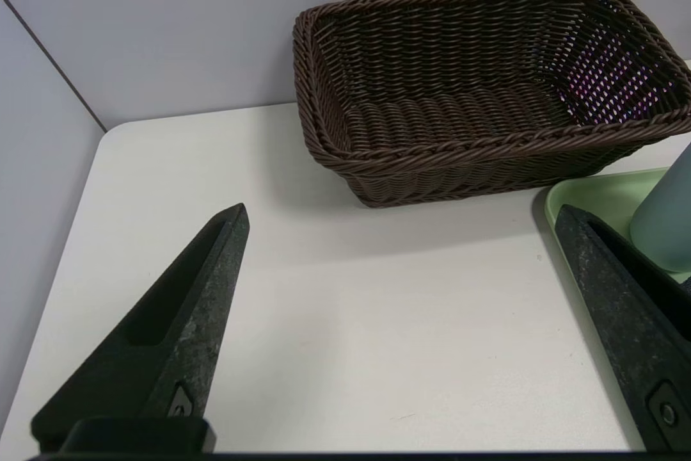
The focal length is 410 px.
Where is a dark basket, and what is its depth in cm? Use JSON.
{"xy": [497, 97], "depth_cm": 43.8}
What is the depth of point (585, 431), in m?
0.27
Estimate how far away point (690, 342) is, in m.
0.07
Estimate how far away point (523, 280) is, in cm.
32.9
